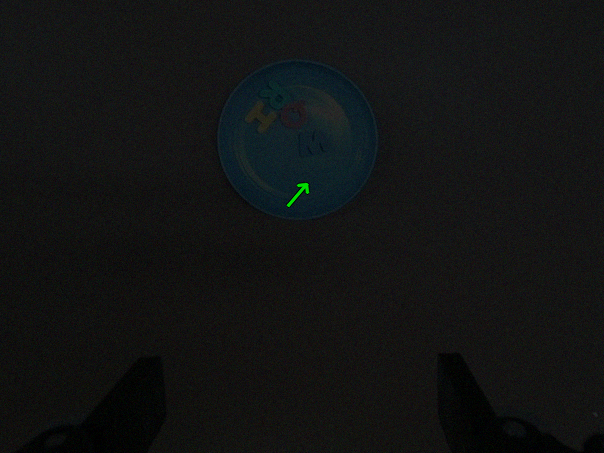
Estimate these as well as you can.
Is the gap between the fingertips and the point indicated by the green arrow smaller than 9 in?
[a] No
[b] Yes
a
